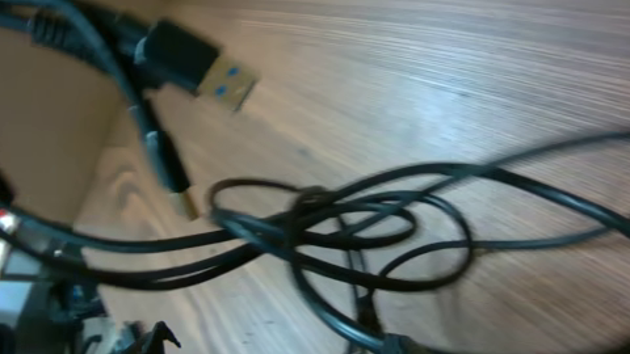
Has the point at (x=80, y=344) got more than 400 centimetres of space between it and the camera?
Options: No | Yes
No
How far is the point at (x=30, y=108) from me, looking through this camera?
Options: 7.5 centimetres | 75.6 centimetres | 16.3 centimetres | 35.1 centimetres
75.6 centimetres
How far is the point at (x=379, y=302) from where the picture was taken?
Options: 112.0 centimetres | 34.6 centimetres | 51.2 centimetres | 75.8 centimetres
34.6 centimetres
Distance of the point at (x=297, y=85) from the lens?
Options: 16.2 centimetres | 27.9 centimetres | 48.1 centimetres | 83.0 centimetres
48.1 centimetres
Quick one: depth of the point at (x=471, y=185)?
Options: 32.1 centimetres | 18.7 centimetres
32.1 centimetres
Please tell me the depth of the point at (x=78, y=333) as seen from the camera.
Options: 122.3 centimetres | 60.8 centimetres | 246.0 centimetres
246.0 centimetres
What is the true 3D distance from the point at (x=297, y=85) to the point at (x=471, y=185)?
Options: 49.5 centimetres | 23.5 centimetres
23.5 centimetres
